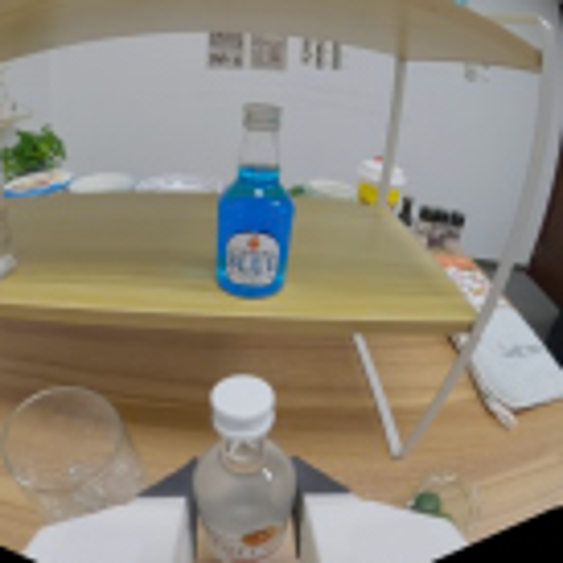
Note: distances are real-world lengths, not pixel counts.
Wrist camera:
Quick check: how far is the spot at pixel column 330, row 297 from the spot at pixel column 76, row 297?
About 5.6 inches
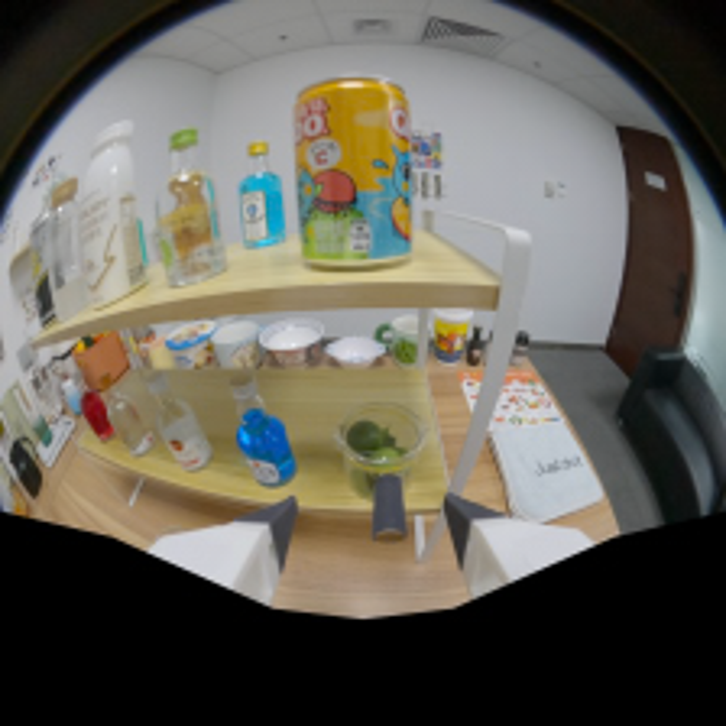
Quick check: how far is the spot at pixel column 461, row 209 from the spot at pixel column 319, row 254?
About 75.9 inches
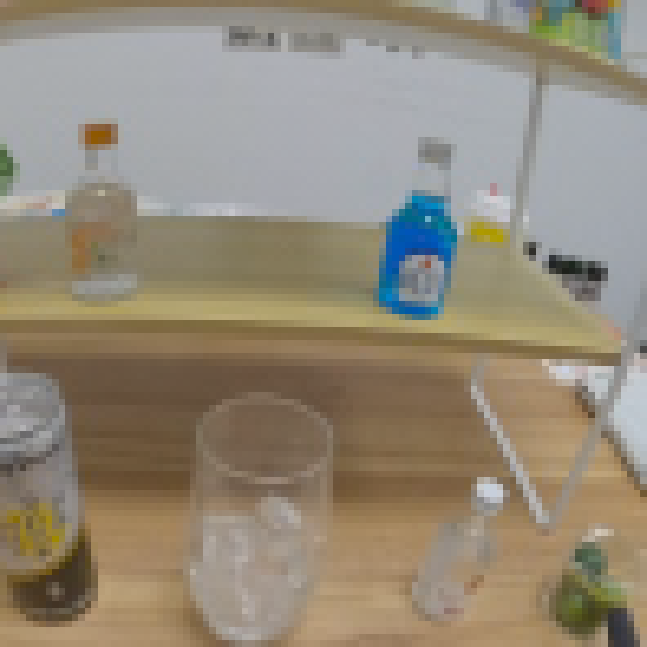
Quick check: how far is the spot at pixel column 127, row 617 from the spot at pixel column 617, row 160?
About 99.6 inches
